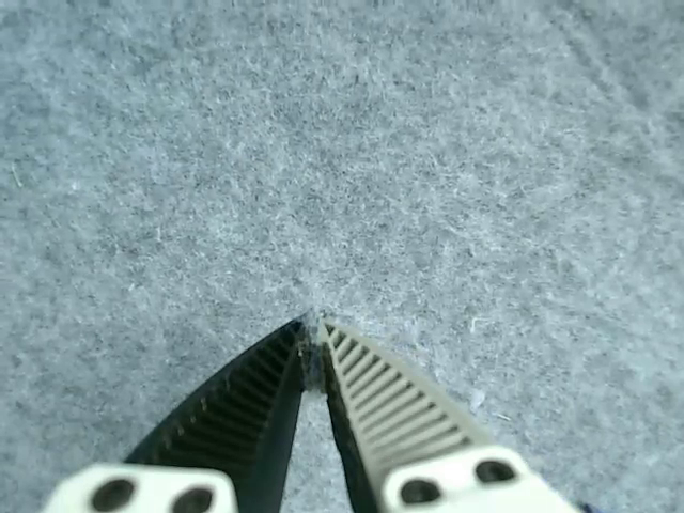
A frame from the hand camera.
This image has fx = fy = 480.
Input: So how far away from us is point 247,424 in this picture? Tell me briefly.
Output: The camera is 0.091 m from point 247,424.
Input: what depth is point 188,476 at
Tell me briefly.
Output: It's about 0.073 m away.
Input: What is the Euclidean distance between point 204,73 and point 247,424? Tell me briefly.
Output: 0.098 m
